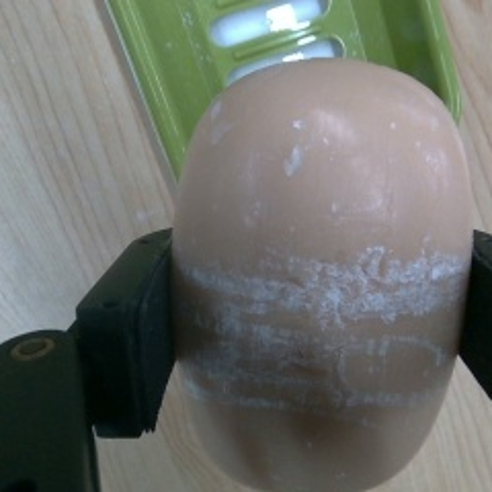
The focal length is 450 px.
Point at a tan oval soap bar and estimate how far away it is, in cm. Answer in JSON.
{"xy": [320, 255], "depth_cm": 6.5}
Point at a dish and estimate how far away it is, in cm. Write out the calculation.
Pixel: (165, 50)
Edge pixels: (140, 90), (443, 26)
Size in pixels = sqrt((443 - 140)^2 + (90 - 26)^2) = 310 px
Real size ≈ 8.9 cm
Depth = focal length * real size / size in pixels = 450 * 8.9 / 310 = 12.9 cm
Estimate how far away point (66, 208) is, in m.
0.163
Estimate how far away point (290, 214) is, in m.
0.064
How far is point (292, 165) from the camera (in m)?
0.064
